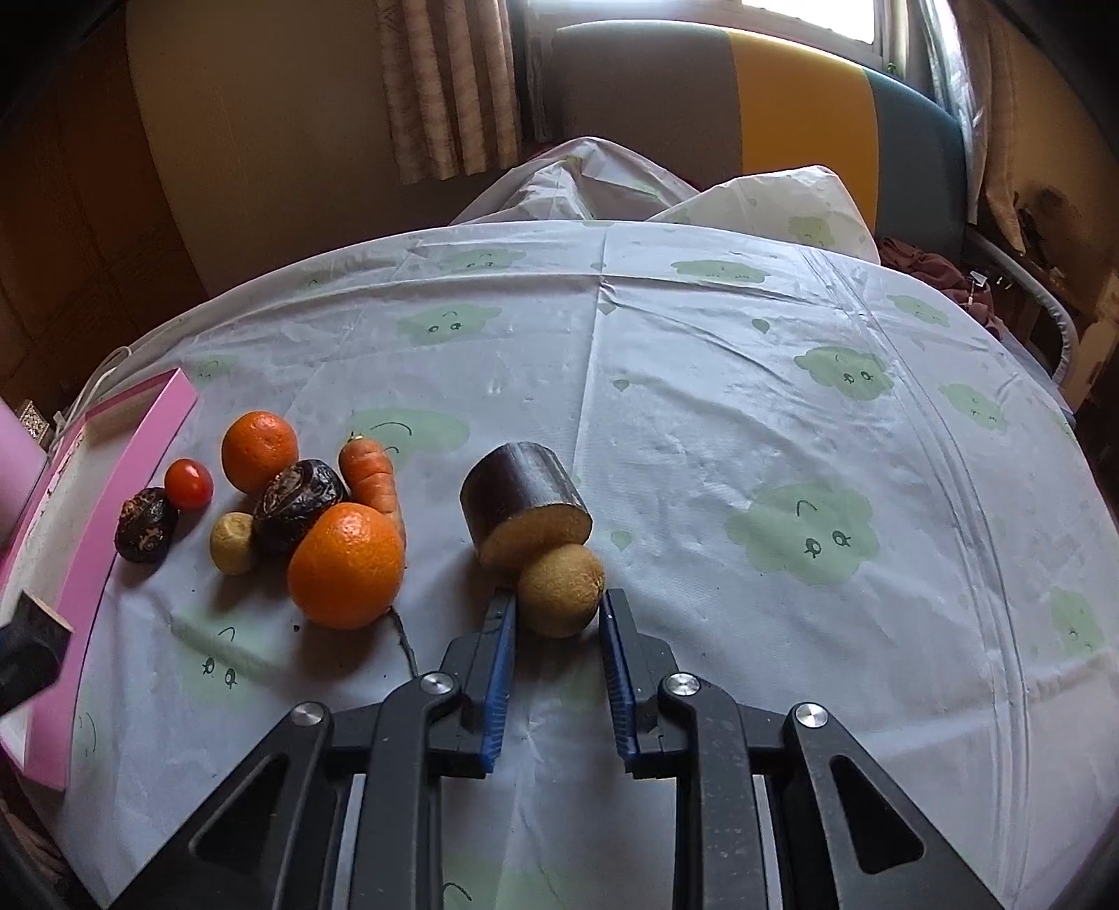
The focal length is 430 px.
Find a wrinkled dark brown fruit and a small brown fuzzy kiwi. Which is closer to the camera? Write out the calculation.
Wrinkled dark brown fruit: pixel (296, 503), depth ≈ 13.8 cm
Small brown fuzzy kiwi: pixel (561, 589), depth ≈ 11.1 cm
Depths: 11.1 < 13.8
Closer: small brown fuzzy kiwi
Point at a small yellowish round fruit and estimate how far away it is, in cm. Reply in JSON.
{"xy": [233, 541], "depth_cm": 12.9}
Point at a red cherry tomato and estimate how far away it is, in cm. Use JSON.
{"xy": [187, 484], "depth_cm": 15.6}
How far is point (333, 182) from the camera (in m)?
0.902
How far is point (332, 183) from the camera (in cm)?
90.5
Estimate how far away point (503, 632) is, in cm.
9.8
